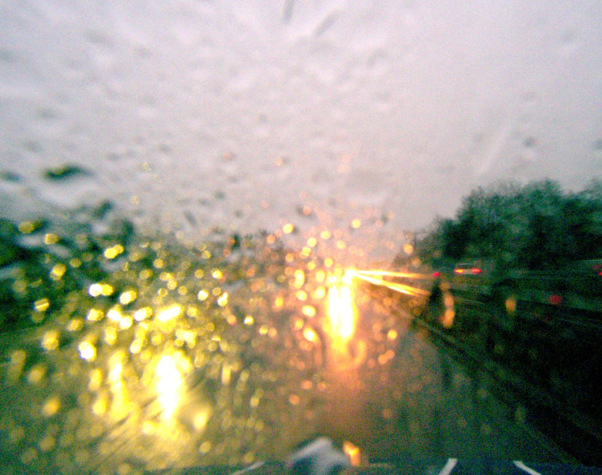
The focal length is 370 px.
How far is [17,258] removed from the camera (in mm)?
17563

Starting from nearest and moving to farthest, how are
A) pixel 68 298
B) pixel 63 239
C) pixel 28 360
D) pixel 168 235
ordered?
pixel 28 360, pixel 68 298, pixel 63 239, pixel 168 235

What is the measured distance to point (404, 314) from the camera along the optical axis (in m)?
12.2

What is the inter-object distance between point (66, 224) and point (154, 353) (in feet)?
55.6

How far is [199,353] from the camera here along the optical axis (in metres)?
7.85

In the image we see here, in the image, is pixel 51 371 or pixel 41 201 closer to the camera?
pixel 51 371

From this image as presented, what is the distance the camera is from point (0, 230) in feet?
58.1

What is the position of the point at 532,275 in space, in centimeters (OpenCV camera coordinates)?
(2756, 455, 4213)

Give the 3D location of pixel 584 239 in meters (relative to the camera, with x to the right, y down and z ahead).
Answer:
(30.73, 0.30, 38.20)

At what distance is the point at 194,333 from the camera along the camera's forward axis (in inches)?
386

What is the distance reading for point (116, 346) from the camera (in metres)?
8.54

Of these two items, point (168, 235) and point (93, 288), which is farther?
point (168, 235)

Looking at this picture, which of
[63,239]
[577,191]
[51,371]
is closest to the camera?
[51,371]

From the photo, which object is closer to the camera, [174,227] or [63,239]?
[63,239]

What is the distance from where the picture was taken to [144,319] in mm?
10137

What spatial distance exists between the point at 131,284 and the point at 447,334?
1992 centimetres

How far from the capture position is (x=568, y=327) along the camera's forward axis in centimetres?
494

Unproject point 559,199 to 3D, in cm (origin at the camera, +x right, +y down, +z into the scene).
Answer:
(3255, -464, 4523)

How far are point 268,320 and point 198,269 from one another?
24948 mm

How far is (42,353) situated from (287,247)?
71.0m

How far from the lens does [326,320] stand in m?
11.7

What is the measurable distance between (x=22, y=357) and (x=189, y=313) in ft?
11.3

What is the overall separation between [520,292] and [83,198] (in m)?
24.2
